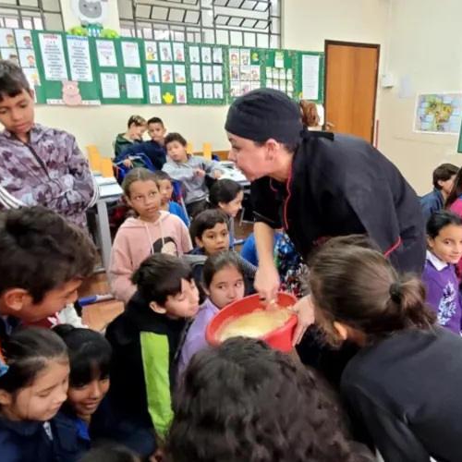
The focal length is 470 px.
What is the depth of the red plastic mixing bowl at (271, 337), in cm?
123.2
